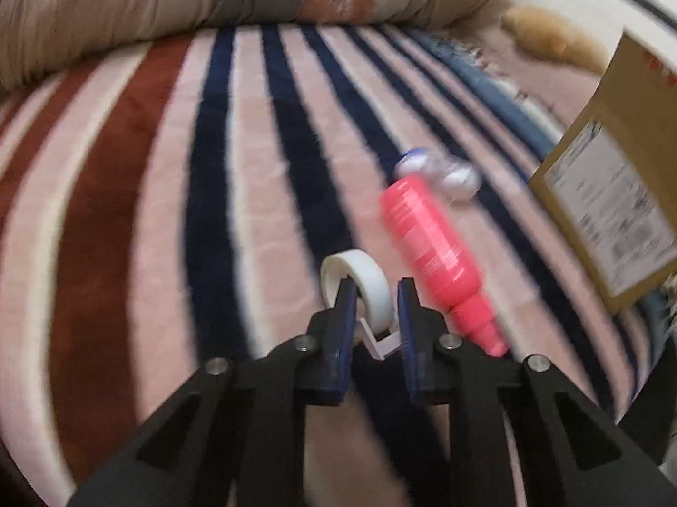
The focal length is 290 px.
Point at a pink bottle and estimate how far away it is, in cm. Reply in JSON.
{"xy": [434, 248], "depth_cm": 15.6}
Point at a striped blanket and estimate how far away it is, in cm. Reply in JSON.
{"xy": [180, 184], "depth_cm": 16.1}
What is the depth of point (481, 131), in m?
0.303
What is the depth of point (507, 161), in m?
0.276
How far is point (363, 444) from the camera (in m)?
0.100
